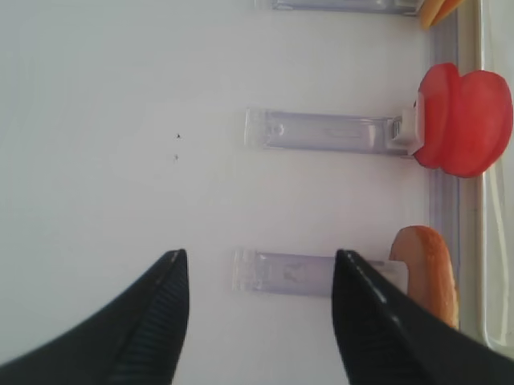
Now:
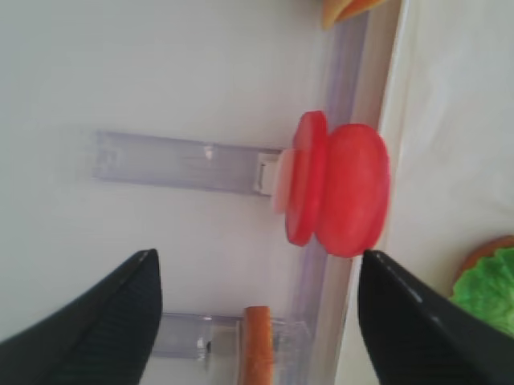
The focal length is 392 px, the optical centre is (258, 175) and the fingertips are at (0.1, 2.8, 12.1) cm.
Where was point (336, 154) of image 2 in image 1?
[467, 92]
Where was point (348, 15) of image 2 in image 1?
[440, 18]
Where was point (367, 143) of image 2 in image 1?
[492, 82]
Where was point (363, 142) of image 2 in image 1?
[489, 82]
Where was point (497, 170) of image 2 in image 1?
out of view
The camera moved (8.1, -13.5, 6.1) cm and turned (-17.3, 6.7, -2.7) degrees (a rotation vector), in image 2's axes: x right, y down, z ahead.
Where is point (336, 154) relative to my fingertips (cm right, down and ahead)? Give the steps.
In image 1: (467, 92)
Lens distortion: small
Without the rotation = (467, 92) rotated by (17.3, -6.7, 2.7) degrees = (437, -25)
Parallax in y = -25 - 154 = -179 px
Pixels from centre = -25 - 175 = -200 px
Depth = (focal length × move down - pixels from centre × move ahead) / parallax = (392 × (-13.5) - (-200) × 6.1) / (-179) = (-5292 - (-1220)) / (-179) = -4072 / (-179) = 22.7 cm
Right of the camera = (x - centre x) × depth / focal length = (336 - 258) × 22.7 / 392 = 4.5 cm
Down from the camera = (y - centre y) × depth / focal length = (154 - 175) × 22.7 / 392 = -1.2 cm
From the fingertips = (right, down, depth) - fingertips = (4.5, -1.2, 22.7) - (0.1, 2.8, 12.1) = (4.4, -4.0, 10.6) cm
Between the fingers? no
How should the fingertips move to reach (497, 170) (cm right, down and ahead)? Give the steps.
In image 1: out of view, so can't triangulate
Depth by eye ≈ 28.9 cm
Right of the camera ≈ 17.4 cm
Down from the camera ≈ -0.3 cm
From the fingertips = (right, down, depth) - fingertips = (17.4, -0.3, 28.9) - (0.1, 2.8, 12.1) = (17.3, -3.1, 16.8) cm
Between the fingers? no
